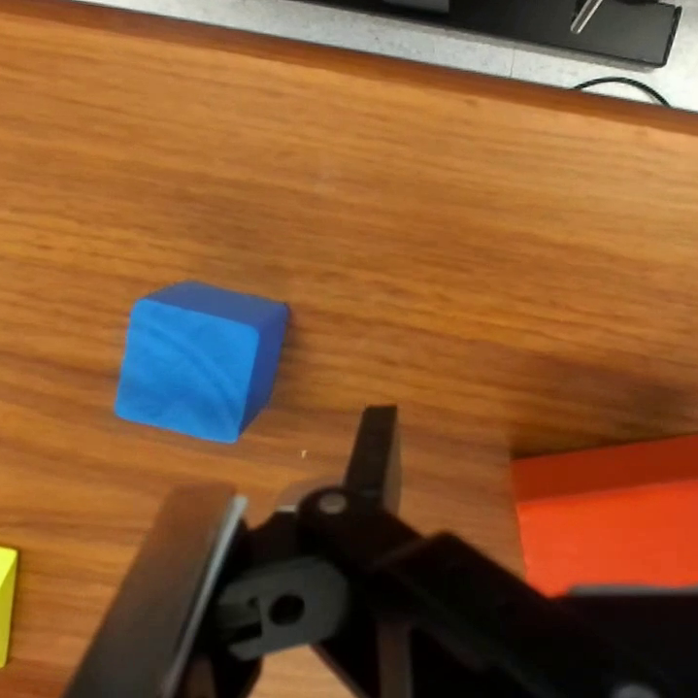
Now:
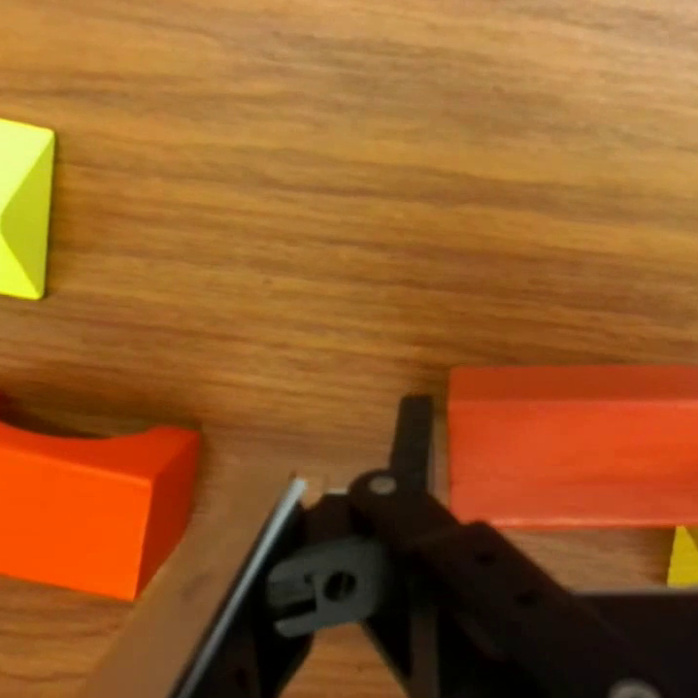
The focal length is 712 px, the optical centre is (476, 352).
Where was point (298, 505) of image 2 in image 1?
on the gripper
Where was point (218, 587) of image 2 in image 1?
on the gripper
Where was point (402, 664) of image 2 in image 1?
on the gripper
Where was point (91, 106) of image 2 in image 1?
[41, 530]
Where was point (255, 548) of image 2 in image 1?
on the gripper
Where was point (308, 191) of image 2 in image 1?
hidden
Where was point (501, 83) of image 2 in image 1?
hidden
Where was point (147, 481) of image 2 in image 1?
out of view
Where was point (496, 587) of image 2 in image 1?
on the gripper
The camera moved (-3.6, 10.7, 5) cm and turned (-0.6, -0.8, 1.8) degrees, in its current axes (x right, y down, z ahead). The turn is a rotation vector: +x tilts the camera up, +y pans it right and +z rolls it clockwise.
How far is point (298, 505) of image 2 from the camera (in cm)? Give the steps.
Same point in image 1: it moves with the camera, so can't triangulate
Depth by eye ≈ 11.4 cm
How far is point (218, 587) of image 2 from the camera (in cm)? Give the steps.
Same point in image 1: it moves with the camera, so can't triangulate
Depth by eye ≈ 9.3 cm
